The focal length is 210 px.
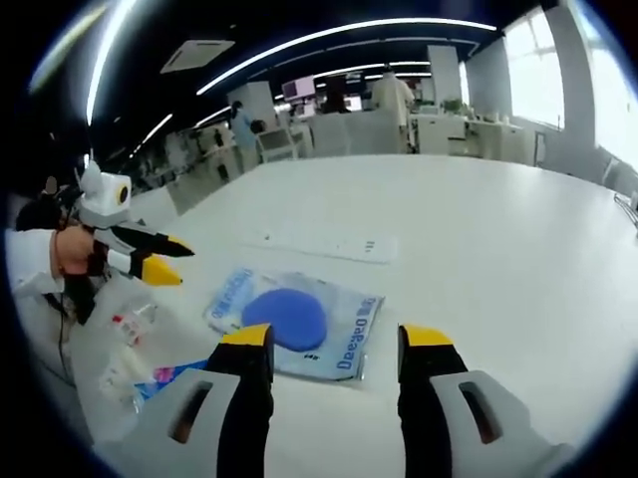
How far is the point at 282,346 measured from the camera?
0.657 ft

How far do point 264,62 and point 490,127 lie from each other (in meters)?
4.945

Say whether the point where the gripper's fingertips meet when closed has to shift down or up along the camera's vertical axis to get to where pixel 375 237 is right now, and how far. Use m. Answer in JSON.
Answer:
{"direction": "up", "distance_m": 0.047}

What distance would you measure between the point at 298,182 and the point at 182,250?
1.477ft

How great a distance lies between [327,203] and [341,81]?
9.861ft

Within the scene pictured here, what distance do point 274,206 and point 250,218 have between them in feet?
0.229

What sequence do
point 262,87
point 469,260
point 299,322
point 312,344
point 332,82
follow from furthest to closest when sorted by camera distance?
point 262,87
point 332,82
point 469,260
point 299,322
point 312,344

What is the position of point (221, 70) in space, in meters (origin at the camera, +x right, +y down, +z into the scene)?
(-2.406, -3.613, 3.174)

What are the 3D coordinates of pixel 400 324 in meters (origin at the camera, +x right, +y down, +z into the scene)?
(0.076, 0.099, 0.204)

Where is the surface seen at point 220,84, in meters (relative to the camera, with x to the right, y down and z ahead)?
(-2.875, -3.911, 3.973)

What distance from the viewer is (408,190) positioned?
470 mm

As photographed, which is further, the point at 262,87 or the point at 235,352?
the point at 262,87

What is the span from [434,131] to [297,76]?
12.850ft

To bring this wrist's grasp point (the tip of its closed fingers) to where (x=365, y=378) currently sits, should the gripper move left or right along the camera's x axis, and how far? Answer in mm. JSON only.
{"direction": "right", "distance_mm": 22}

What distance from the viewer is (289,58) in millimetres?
3739

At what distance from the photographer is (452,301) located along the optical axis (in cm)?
21.0

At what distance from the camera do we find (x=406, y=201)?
0.428 meters

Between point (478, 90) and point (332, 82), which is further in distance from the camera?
point (478, 90)

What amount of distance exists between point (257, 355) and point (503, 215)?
1.513 ft

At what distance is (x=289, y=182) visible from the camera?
0.674m

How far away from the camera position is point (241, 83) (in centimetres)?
407.3

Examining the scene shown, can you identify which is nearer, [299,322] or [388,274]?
[299,322]

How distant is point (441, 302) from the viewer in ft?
0.702

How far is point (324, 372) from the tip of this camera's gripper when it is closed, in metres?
0.085

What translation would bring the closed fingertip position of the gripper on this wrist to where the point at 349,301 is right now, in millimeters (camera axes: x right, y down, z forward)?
(11, 23, 102)

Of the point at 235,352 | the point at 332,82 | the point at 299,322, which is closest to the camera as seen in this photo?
the point at 235,352

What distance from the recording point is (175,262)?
39.0 centimetres
